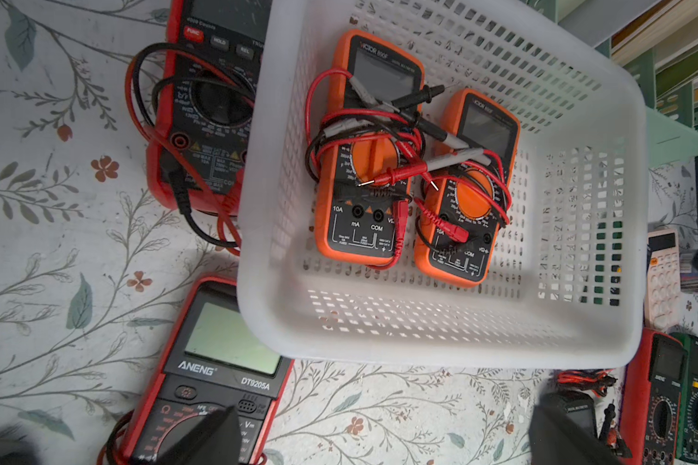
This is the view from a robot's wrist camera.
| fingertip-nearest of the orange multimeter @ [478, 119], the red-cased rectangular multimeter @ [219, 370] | the red-cased rectangular multimeter |
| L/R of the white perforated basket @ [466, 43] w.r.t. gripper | right |
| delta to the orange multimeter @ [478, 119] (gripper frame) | right: 3.7in, up: 2.2in, forward: 10.2in |
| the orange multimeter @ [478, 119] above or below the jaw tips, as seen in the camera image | above |
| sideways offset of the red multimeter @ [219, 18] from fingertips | left: 4.4in |
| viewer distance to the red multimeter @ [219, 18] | 8.4in |
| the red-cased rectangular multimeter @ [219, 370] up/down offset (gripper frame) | down: 3.1in |
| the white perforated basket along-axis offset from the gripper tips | 9.7in |
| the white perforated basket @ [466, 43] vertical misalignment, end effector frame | up: 4.5in |
